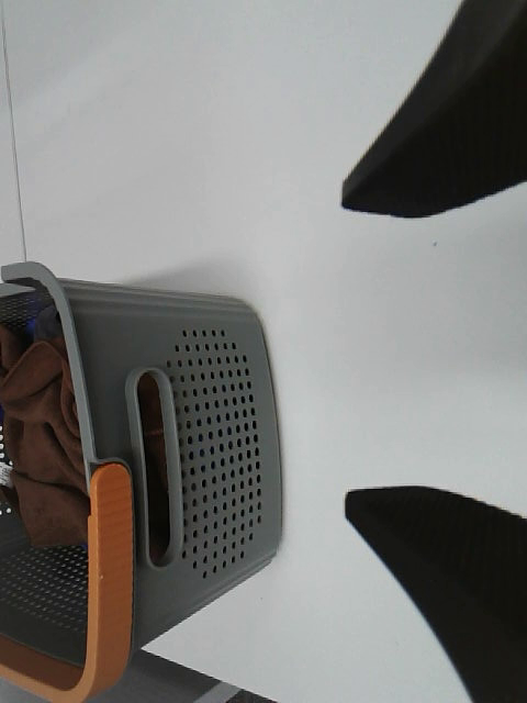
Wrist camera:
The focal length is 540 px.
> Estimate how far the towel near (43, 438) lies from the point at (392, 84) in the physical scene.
39.6cm
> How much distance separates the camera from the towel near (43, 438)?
48.1cm
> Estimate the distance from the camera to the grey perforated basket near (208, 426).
38.0cm
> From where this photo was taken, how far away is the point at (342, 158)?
40.7cm
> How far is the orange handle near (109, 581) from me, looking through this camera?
30.1cm
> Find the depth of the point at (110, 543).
29.8cm
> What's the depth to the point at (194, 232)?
50.8cm
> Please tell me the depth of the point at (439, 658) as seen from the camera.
37.7cm
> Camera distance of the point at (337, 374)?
41.8cm
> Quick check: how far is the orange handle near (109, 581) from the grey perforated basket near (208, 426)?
11.9cm
